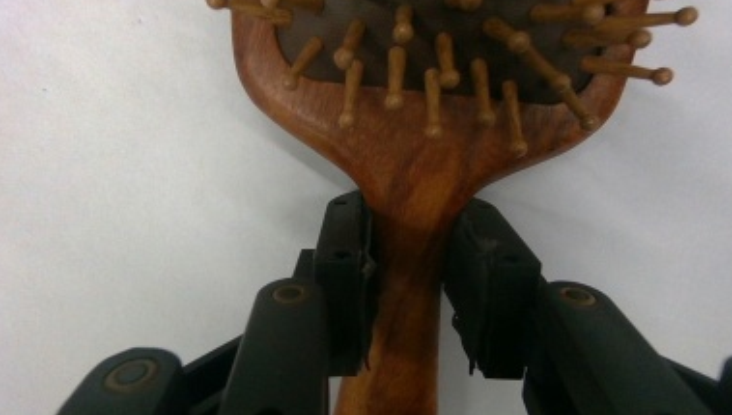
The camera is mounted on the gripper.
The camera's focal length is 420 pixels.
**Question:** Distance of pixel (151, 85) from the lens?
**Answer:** about 9.7 centimetres

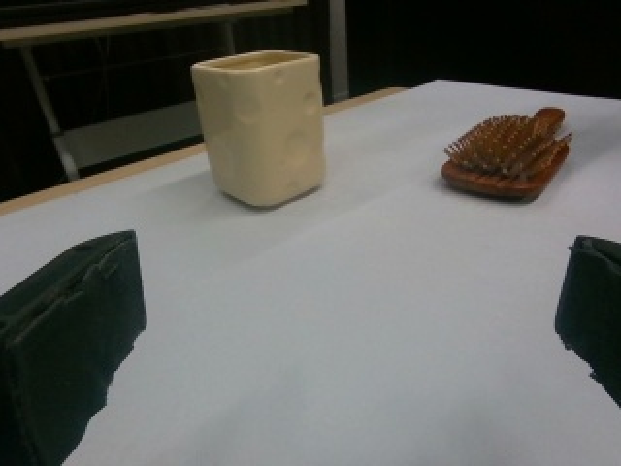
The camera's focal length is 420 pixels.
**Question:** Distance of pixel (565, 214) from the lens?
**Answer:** about 30.8 centimetres

